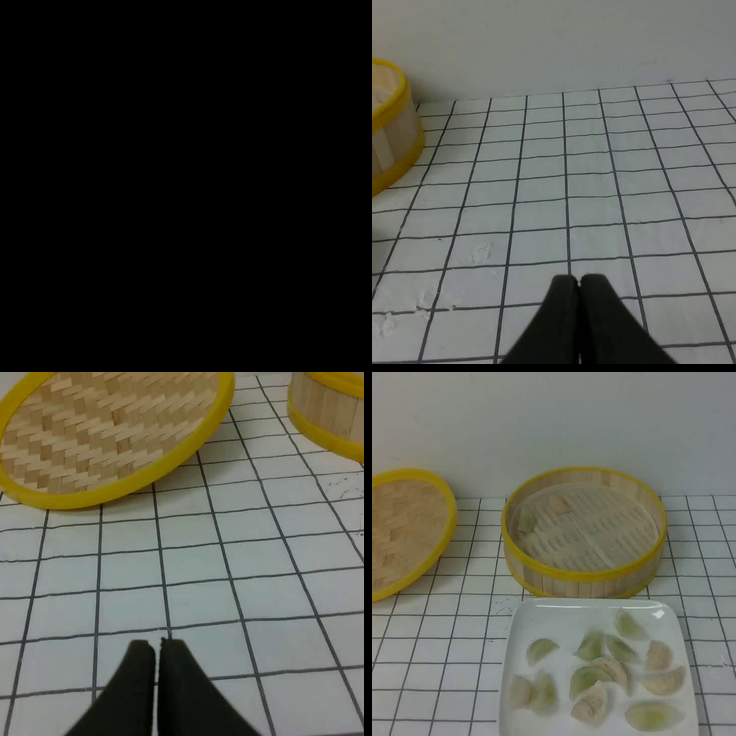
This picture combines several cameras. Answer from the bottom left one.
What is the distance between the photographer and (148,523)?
370mm

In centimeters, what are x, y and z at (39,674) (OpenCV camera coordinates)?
(-8.3, 7.1, 26.2)

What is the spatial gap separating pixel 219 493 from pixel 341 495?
0.334 ft

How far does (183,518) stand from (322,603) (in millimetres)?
128

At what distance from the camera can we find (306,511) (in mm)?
385

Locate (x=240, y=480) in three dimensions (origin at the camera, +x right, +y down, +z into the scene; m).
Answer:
(0.052, -0.066, 0.416)

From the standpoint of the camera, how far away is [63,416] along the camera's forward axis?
457mm

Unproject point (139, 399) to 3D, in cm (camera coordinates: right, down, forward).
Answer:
(-4.3, -15.3, 45.2)

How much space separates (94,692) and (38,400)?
339 millimetres

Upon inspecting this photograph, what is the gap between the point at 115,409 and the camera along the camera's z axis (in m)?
0.450

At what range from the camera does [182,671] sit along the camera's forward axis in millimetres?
97

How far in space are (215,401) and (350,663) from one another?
23.9 cm

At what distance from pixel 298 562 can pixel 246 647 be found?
8.9cm

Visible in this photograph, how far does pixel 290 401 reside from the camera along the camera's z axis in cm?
48.9

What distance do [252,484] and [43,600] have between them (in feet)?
0.694

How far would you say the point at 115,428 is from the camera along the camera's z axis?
43.4 cm

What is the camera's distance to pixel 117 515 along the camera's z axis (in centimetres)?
37.8

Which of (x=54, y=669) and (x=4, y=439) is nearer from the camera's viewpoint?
(x=54, y=669)

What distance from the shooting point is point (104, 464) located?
40.2cm

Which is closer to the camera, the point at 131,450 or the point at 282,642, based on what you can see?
the point at 282,642

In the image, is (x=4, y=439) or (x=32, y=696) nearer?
(x=32, y=696)
